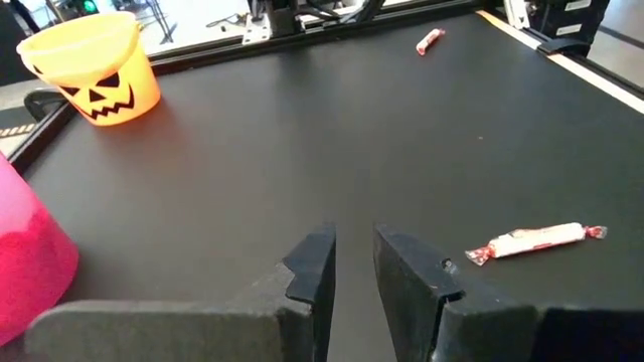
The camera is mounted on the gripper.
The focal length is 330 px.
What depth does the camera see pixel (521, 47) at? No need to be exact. 18 in
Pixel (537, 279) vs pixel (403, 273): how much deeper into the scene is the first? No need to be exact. 6 in
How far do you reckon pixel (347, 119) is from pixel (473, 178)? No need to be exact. 6 in
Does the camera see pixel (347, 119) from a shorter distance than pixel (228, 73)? Yes
